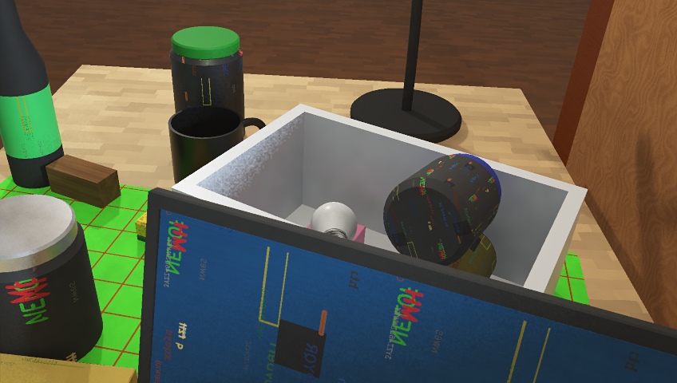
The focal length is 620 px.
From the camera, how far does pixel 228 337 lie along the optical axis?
344 millimetres

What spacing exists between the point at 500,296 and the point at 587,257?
42.3 centimetres

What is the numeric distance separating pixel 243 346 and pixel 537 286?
21.4 centimetres

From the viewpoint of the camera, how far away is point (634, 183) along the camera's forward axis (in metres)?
0.877

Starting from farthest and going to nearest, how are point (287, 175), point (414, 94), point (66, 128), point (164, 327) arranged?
point (414, 94) > point (66, 128) > point (287, 175) > point (164, 327)

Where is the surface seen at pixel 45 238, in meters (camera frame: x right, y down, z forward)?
(-0.211, 0.034, 0.449)

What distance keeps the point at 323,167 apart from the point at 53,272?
0.304 metres

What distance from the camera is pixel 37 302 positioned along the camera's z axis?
1.486 ft

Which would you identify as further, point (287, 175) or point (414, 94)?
point (414, 94)

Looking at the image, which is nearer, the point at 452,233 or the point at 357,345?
the point at 357,345

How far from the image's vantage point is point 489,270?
56.8cm

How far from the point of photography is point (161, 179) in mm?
747

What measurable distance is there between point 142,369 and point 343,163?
13.29 inches

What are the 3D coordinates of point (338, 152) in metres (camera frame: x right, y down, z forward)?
(0.000, -0.041, 0.653)

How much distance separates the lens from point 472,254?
21.73 inches

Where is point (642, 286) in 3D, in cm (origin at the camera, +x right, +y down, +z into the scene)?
(41.0, 12.9, 84.1)

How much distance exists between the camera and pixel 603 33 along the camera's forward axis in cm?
197.4

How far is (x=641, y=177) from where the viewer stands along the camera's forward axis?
85.8cm

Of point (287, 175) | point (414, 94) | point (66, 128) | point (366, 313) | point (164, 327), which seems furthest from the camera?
point (414, 94)

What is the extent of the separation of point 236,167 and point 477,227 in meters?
0.224

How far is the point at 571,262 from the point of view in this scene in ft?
2.145

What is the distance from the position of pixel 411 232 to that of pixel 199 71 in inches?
14.93
